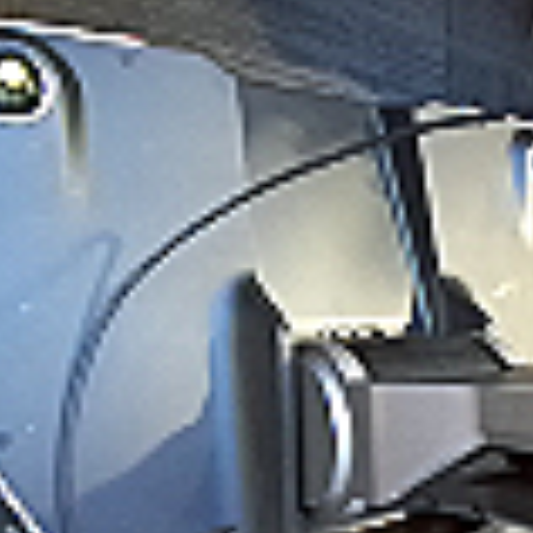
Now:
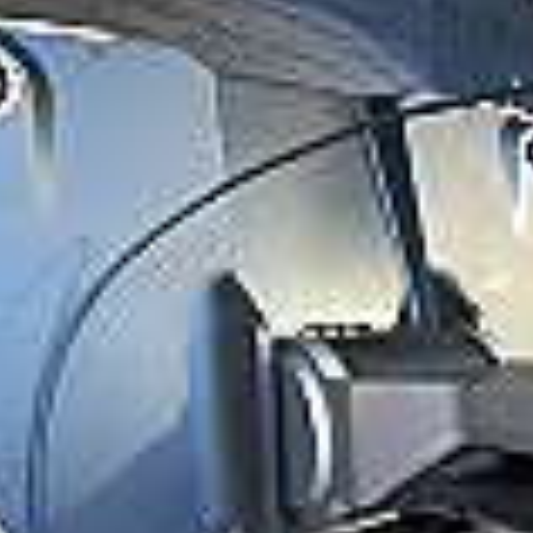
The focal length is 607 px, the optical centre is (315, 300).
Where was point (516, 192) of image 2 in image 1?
[523, 203]
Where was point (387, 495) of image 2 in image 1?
[405, 495]
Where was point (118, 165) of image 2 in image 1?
[145, 168]
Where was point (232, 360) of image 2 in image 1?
[253, 360]
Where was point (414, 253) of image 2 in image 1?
[428, 263]
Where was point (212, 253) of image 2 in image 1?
[234, 256]
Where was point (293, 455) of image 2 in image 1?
[313, 454]
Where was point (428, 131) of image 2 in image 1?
[441, 144]
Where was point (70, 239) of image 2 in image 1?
[99, 238]
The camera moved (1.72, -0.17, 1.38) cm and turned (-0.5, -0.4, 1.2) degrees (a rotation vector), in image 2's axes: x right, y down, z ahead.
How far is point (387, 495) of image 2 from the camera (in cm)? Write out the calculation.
Same point in image 1: (405, 495)
Lens distortion: small
Corrected for the turn = (405, 495) rotated by (0.5, 0.4, -1.2) degrees = (413, 487)
Parallax in x = 413 - 387 = 26 px
Pixels from centre = 413 - 315 = 98 px
Depth = (focal length * move right - pixels from centre * move ahead) / parallax = (607 * 1.72 - 98 * 1.38) / 26 = (1044.04 - 135.24) / 26 = 908.8 / 26 = 35.0 cm
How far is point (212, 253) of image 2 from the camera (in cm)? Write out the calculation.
Same point in image 1: (234, 256)
Lens distortion: small
Corrected for the turn = (234, 256) rotated by (0.5, 0.4, -1.2) degrees = (237, 252)
Parallax in x = 237 - 212 = 25 px
Pixels from centre = 237 - 315 = -78 px
Depth = (focal length * move right - pixels from centre * move ahead) / parallax = (607 * 1.72 - (-78) * 1.38) / 25 = (1044.04 - (-107.64)) / 25 = 1151.68 / 25 = 46.1 cm
